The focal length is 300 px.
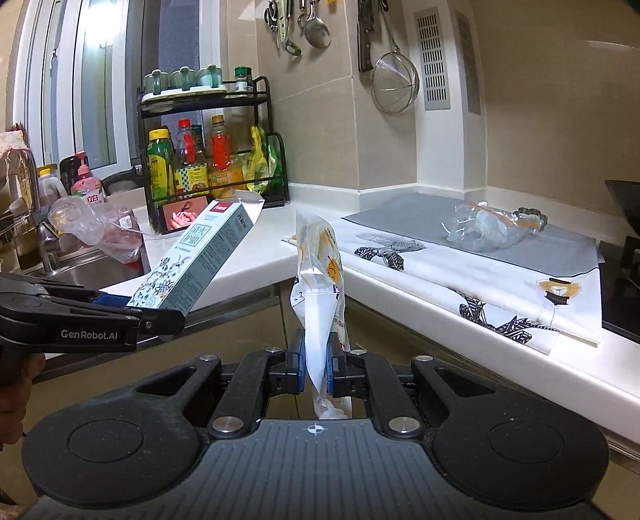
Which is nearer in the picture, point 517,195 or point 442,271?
point 442,271

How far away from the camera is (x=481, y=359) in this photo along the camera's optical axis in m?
0.251

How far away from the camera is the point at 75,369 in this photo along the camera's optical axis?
0.912 ft

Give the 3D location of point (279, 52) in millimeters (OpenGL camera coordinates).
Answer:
(-127, 654, -717)

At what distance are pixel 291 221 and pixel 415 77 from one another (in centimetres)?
49.3

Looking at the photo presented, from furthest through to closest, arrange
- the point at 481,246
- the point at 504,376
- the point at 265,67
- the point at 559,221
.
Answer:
the point at 265,67
the point at 559,221
the point at 481,246
the point at 504,376

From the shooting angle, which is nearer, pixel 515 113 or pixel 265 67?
pixel 515 113

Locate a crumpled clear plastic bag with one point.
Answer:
(488, 226)

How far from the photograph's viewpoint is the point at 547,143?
0.546 metres

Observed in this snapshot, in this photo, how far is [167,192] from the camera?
27.16 inches

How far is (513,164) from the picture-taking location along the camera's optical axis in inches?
25.47

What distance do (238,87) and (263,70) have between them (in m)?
0.141

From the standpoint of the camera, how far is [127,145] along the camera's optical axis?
0.782 meters

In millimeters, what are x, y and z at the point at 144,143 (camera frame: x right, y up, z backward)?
(-471, 340, -645)

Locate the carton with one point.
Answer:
(196,260)

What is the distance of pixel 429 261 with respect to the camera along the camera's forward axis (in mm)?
370

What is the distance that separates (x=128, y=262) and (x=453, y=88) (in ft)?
2.969

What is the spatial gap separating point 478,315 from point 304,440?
0.257 meters

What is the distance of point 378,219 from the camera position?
591mm

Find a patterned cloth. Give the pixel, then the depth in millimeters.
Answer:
[500,280], 314 millimeters
